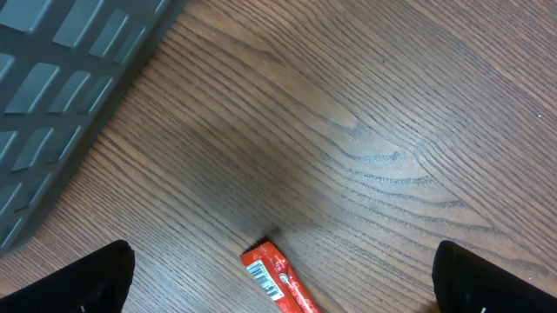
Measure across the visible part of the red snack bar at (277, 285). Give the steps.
Real size ≈ 2.6 cm
Edge pixels: (268, 293), (293, 272)
Apparent size = sqrt((293 - 268)^2 + (293 - 272)^2) = 33 px
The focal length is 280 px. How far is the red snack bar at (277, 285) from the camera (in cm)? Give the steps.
Depth = focal length * real size / apparent size = 280 * 2.6 / 33 = 22.1 cm
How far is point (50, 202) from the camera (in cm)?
21.9
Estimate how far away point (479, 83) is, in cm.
21.1
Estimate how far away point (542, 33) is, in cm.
20.7
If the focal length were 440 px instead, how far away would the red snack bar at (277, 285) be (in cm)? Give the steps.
Depth = focal length * real size / apparent size = 440 * 2.6 / 33 = 34.7 cm
